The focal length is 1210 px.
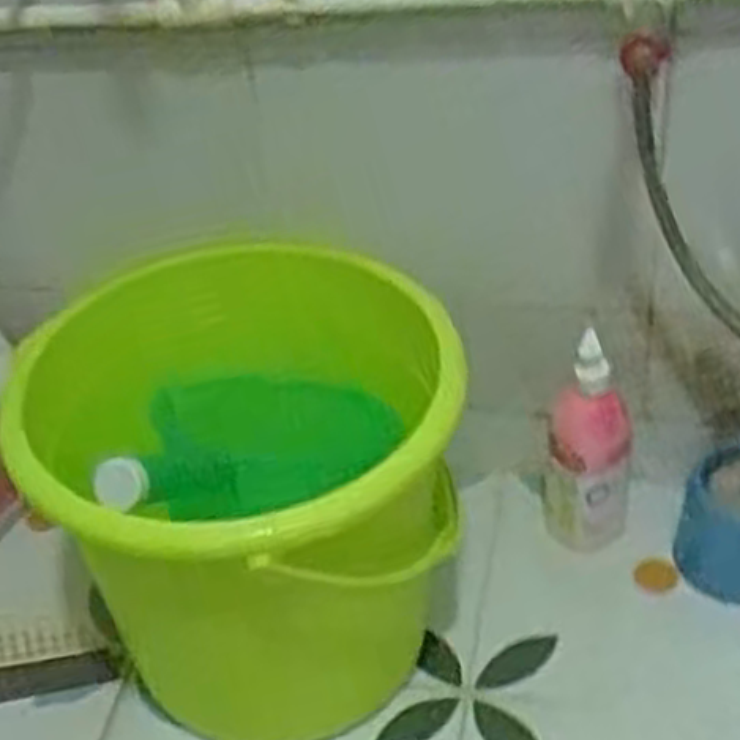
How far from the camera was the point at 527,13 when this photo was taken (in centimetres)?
88.5

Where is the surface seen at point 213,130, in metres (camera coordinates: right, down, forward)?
(-0.137, -0.208, 1.071)

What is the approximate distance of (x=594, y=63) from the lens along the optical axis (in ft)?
2.963

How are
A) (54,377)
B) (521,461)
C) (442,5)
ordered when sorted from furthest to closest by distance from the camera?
(521,461) → (54,377) → (442,5)

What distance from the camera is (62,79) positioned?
1.054m

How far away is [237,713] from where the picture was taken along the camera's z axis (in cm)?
94.6

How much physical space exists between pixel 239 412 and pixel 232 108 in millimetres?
258

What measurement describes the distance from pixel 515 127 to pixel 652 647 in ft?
1.469

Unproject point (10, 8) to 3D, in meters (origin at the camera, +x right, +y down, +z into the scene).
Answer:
(-0.287, -0.286, 0.977)

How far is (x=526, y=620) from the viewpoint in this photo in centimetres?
107.3

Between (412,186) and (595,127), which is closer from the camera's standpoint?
(595,127)

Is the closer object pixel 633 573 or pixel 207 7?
pixel 207 7

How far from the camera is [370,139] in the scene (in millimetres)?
1030

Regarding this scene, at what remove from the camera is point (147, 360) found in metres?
1.029

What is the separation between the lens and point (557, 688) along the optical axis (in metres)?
1.009

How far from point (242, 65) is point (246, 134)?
0.273 ft

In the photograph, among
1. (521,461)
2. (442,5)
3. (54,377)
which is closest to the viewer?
(442,5)

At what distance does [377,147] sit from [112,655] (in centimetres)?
49.0

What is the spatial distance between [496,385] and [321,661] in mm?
340

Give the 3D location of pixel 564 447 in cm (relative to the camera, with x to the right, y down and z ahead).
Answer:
(16.9, 6.8, 106.2)

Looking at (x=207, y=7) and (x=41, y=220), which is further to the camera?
(x=41, y=220)

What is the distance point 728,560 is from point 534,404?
0.223 metres

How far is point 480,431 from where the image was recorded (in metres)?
1.160
